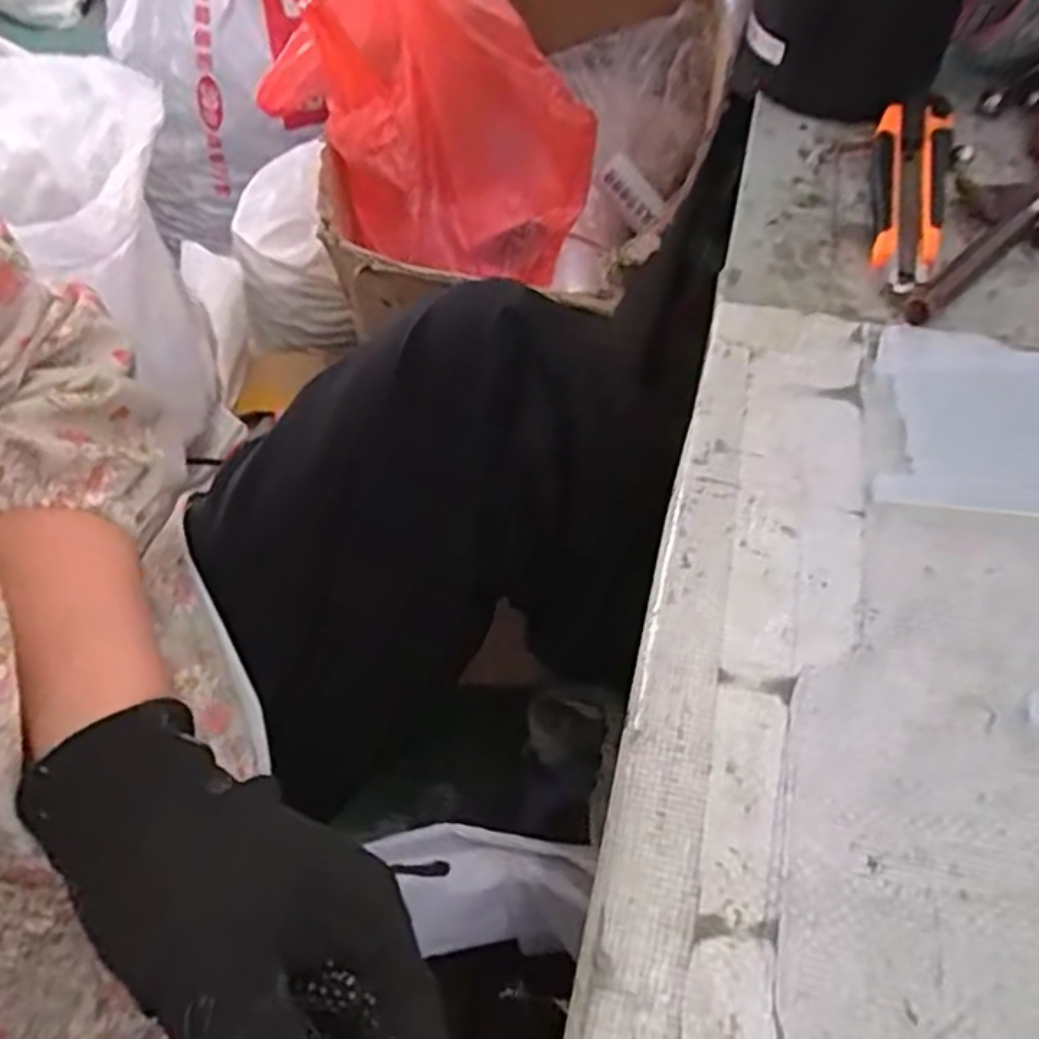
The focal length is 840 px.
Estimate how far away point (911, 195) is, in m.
0.41
